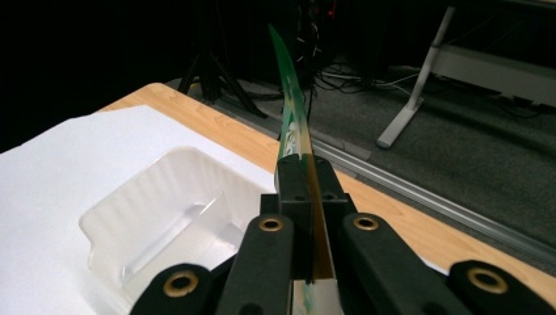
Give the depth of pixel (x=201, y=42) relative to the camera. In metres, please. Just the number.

1.363

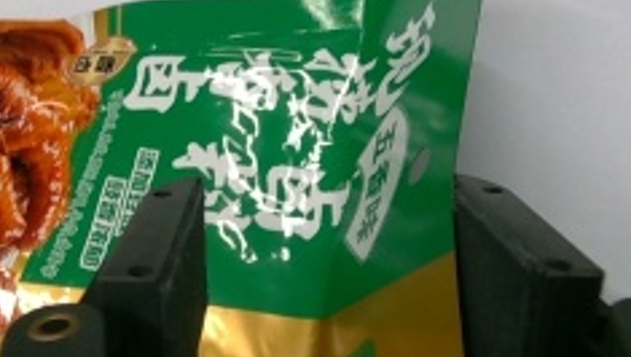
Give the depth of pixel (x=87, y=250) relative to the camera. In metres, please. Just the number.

0.148

